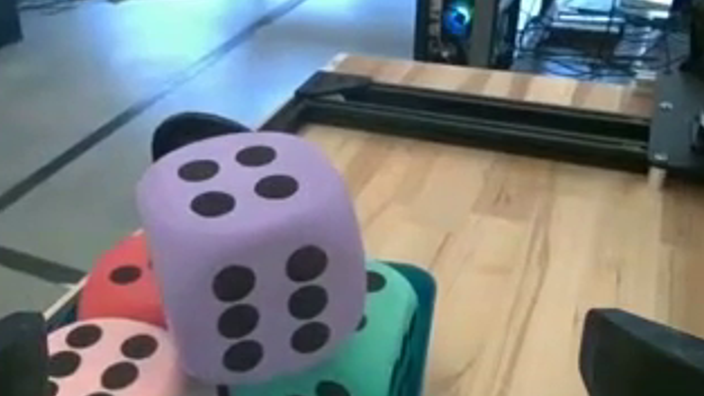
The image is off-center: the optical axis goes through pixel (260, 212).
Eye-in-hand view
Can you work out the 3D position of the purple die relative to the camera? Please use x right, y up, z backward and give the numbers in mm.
(-5, 1, -276)
